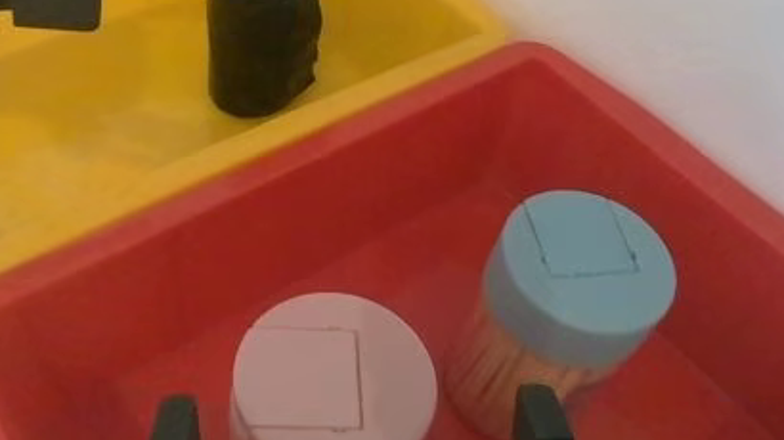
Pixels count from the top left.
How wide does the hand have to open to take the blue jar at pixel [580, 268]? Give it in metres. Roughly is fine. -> 0.04
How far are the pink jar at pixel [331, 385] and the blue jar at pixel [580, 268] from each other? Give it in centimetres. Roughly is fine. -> 8
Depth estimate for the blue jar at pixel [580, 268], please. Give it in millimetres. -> 199
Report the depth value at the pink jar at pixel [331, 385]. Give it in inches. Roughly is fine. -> 7
